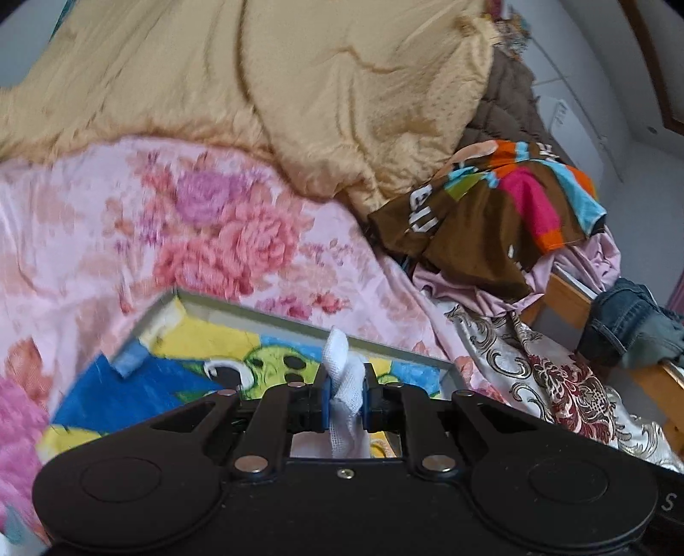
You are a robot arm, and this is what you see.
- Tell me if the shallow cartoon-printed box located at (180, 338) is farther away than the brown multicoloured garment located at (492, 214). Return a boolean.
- False
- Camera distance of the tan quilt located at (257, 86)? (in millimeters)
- Roughly 584 mm from the viewpoint.
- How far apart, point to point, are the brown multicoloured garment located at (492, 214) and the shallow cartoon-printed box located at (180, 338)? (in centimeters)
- Best guess: 51.9 cm.
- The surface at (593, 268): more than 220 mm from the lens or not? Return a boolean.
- True
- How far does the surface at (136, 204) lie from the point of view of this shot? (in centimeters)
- That's 39.4 cm.
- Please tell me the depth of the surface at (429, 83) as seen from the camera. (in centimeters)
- The surface at (429, 83) sits about 62.5 cm away.
